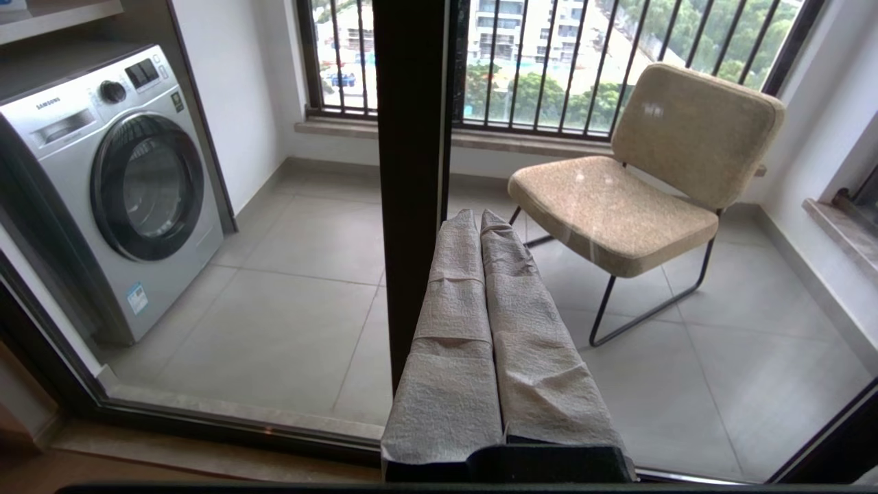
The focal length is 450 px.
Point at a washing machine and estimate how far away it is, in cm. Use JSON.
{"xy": [92, 101], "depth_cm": 117.2}
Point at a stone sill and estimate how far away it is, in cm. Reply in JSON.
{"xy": [858, 242], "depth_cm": 158.1}
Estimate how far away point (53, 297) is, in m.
1.166
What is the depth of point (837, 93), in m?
1.771
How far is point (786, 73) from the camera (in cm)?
188.9
